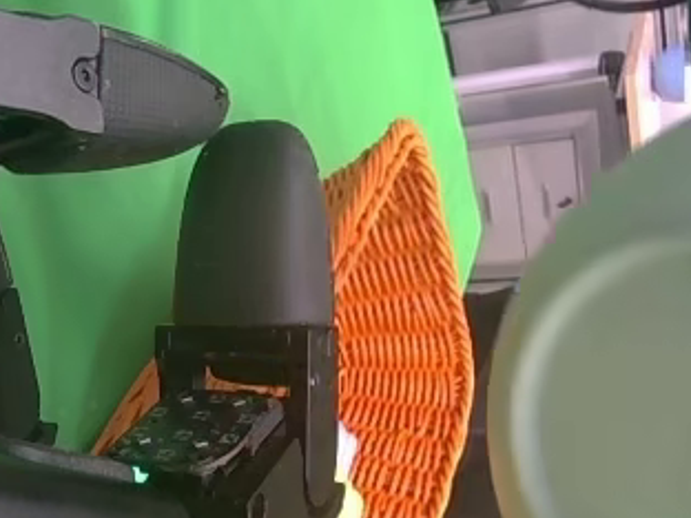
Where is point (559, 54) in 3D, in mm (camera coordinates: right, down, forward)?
(608, -592, 2664)

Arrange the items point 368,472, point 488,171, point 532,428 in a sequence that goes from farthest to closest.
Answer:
point 488,171, point 368,472, point 532,428

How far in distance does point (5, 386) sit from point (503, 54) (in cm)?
271.8

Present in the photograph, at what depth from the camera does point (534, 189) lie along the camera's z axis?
254.3 centimetres

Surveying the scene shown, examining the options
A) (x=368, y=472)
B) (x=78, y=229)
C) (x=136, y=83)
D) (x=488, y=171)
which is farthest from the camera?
(x=488, y=171)

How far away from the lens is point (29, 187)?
30.5cm

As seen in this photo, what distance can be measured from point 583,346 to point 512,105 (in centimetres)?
242.0

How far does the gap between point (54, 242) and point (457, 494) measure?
0.91 m

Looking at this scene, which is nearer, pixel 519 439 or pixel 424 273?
pixel 519 439

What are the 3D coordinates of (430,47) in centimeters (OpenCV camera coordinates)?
(7.2, -18.6, 79.4)

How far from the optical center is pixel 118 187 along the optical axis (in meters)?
0.36

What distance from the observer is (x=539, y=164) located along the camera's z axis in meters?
2.52

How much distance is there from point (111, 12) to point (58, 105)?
0.27 m

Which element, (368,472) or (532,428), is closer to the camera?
(532,428)

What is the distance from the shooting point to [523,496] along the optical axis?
0.24 metres

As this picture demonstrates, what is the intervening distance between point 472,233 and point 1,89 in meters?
0.78

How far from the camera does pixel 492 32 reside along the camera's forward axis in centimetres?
275.0

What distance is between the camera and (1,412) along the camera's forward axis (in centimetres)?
15.7

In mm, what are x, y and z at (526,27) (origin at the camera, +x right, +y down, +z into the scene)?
(521, -682, 2701)

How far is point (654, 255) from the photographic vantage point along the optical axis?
22.3 cm

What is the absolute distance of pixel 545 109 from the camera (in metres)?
2.55

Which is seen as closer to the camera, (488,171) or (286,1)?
(286,1)

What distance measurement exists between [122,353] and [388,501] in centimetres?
19.1
